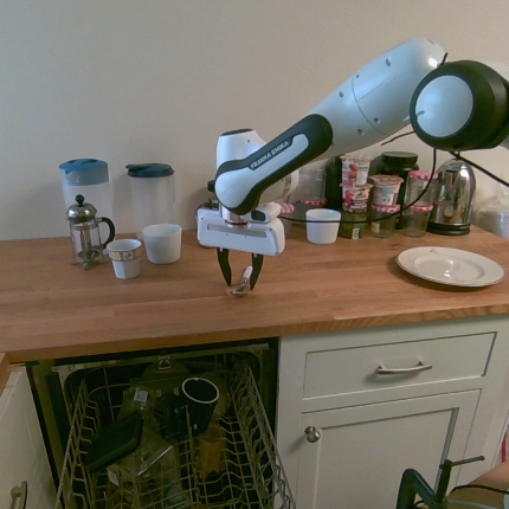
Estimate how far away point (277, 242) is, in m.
0.99
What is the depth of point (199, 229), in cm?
106.7
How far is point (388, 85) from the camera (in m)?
0.65
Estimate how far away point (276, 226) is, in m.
0.99
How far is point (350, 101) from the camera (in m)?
0.70
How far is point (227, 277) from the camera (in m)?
1.11
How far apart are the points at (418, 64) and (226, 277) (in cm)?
61.2
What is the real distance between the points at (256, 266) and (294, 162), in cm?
33.8
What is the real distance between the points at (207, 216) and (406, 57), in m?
0.52
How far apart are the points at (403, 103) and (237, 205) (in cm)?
31.5
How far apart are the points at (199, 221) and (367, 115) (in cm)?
47.1
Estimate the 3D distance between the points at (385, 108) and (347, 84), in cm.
7.7
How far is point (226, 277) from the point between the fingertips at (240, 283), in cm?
3.6
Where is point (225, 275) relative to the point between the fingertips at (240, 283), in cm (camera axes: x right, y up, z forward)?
-3.6, 1.9, -0.5
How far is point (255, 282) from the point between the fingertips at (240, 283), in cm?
4.7
